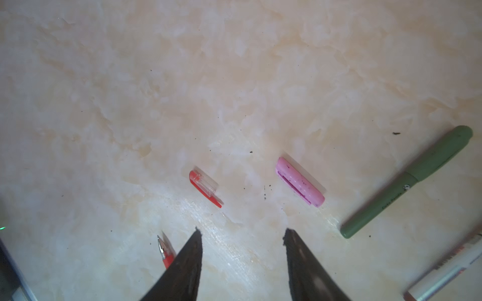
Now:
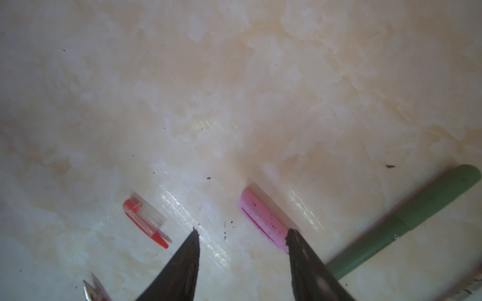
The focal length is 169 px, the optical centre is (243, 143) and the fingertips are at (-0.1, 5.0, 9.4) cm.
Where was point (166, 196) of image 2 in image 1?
[219, 167]
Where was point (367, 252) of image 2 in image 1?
[384, 202]
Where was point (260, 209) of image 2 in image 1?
[293, 171]
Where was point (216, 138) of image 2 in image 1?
[256, 122]
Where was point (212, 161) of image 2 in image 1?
[254, 139]
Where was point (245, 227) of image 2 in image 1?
[281, 189]
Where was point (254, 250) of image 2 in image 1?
[289, 208]
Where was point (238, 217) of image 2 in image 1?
[275, 180]
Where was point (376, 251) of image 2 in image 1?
[391, 200]
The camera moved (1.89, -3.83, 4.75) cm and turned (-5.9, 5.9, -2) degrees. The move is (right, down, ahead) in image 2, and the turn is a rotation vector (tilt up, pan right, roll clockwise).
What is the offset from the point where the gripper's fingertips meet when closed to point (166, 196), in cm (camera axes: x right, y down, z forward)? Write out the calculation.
Same point in image 1: (219, 167)
Lens distortion: small
With the camera's turn undone = (219, 167) rotated by (5.9, -5.9, 2) degrees = (201, 149)
Shift in y = 149 - 196 = -47 px
Pixels from centre = 149 - 143 = 6 px
Depth = (focal length × move down - pixels from centre × move ahead) / shift = (169 × (-3.83) - 6 × 4.75) / (-47) = (-647.27 - 28.5) / (-47) = -675.77 / (-47) = 14.4 cm
Right of the camera ≈ -6.6 cm
Down from the camera ≈ 4.3 cm
From the fingertips = (right, down, depth) - fingertips = (-6.6, 4.3, 14.4) - (-0.1, 5.0, 9.4) = (-6.5, -0.7, 5.0) cm
Would closing now pinch that exact spot? no
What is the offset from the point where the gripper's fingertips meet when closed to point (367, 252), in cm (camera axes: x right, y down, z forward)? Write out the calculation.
Same point in image 1: (384, 202)
Lens distortion: small
With the camera's turn undone = (384, 202) rotated by (5.9, -5.9, 2) degrees = (352, 184)
Shift in y = 184 - 252 = -68 px
Pixels from centre = 184 - 143 = 41 px
Depth = (focal length × move down - pixels from centre × move ahead) / shift = (169 × (-3.83) - 41 × 4.75) / (-68) = (-647.27 - 194.75) / (-68) = -842.02 / (-68) = 12.4 cm
Right of the camera ≈ 9.2 cm
Down from the camera ≈ 7.6 cm
From the fingertips = (right, down, depth) - fingertips = (9.2, 7.6, 12.4) - (-0.1, 5.0, 9.4) = (9.3, 2.6, 3.0) cm
Would closing now pinch that exact spot? no
